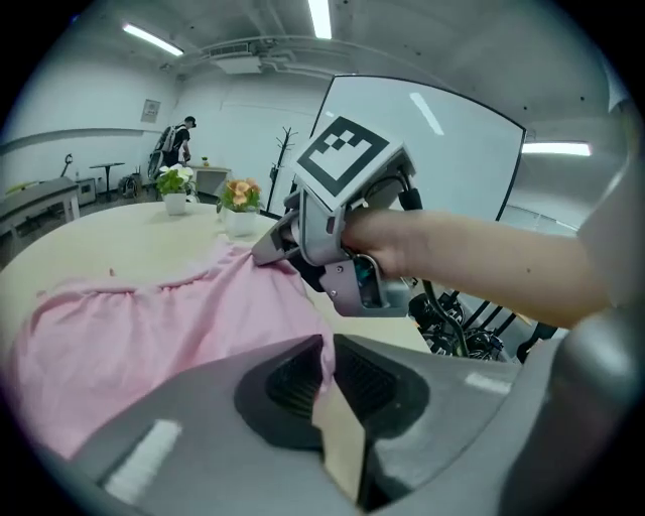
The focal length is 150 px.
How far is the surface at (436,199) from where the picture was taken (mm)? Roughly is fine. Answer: Approximately 2443 millimetres
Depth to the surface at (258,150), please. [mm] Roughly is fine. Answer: Approximately 2400 millimetres
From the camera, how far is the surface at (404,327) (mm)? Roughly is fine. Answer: Approximately 284 millimetres
